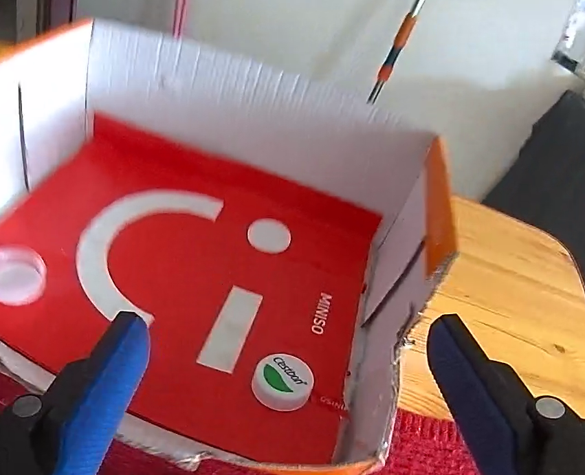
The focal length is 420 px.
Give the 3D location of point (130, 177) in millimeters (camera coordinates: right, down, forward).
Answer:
(-130, -47, 321)

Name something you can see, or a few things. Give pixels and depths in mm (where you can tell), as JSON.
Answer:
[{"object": "cardboard box", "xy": [221, 71], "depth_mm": 289}, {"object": "green logo", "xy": [280, 381], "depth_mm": 214}, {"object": "clear round lid", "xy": [12, 275]}]

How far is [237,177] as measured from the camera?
33.2cm

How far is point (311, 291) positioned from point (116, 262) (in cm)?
13.2

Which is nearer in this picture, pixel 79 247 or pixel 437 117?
pixel 79 247

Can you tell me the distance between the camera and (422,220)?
9.69 inches

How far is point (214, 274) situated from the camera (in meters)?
0.28

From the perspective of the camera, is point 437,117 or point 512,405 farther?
point 437,117

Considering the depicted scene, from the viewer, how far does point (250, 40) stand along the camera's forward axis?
1.27m

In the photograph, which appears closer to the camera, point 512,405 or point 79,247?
point 512,405

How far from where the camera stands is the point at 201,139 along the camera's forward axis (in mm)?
323

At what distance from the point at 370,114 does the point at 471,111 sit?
3.685 feet

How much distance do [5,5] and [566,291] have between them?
350.8 cm

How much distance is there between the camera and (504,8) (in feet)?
3.25

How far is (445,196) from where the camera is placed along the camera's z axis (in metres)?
0.21

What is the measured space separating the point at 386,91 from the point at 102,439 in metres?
1.33

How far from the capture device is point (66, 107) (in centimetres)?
29.2

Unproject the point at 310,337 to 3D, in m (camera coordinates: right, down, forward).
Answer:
(0.011, 0.063, 0.261)
